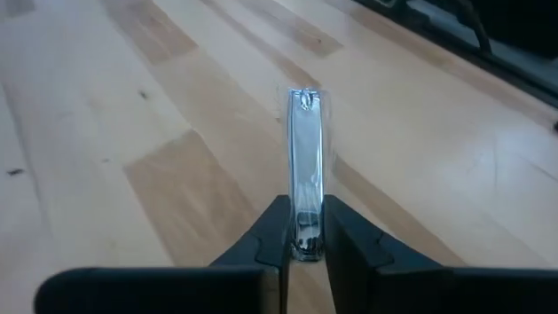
| d(the point at (458, 121), the thin silver sachet at (306, 166)) | 4.8 inches |
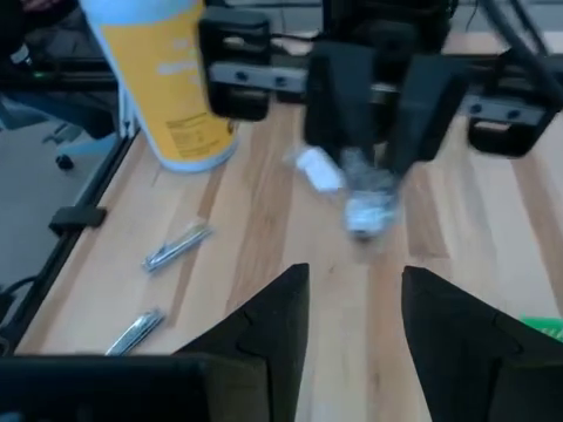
| d(the sachet at (363, 202), the point at (286, 285)) | 1.8 inches |
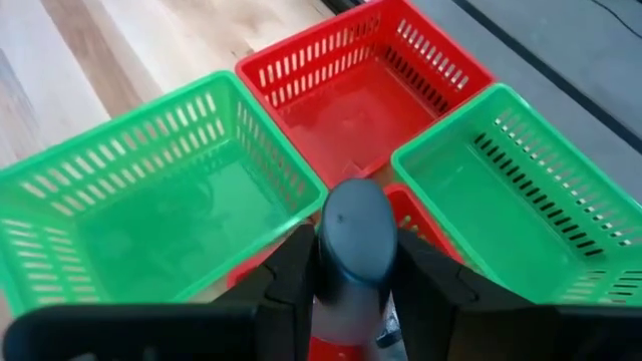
| d(the small dark grey bottle at (351, 241), the point at (257, 40)) | 10.9 inches |
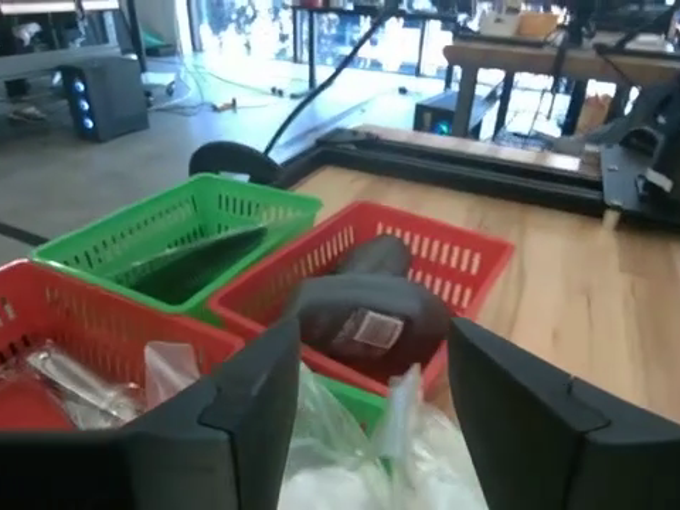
| d(the white plastic-wrapped packet at (364, 461), the point at (3, 116)) | 170.3 inches |
